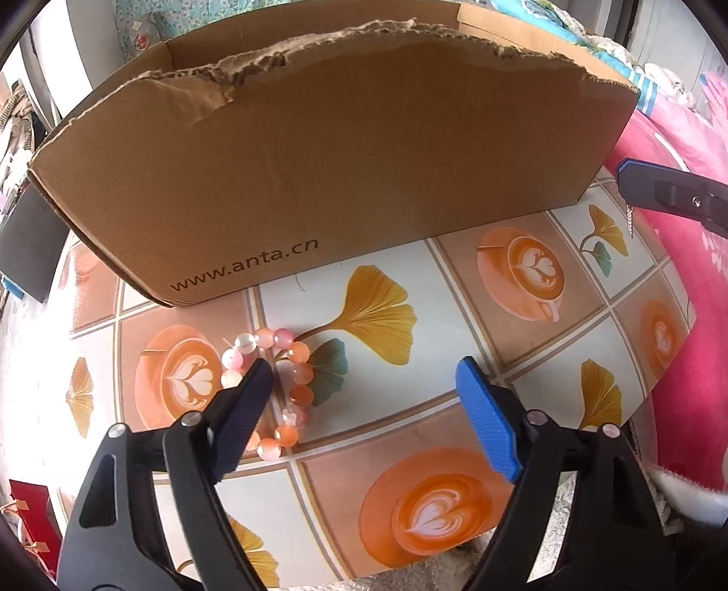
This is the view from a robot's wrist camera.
In camera coordinates, pixel (317, 329) has a depth of 5.1 inches.
From the camera's viewpoint, the farther of pixel (317, 52) and pixel (292, 294) is pixel (292, 294).
The actual distance between pixel (284, 61) and pixel (371, 252) is close to 4.1 inches.
Between pixel (371, 252) and pixel (284, 61), the one closer to the camera is pixel (284, 61).
The camera is separated from pixel (528, 171) by 4.8 inches.
The depth of pixel (399, 492) is 3.8 inches.
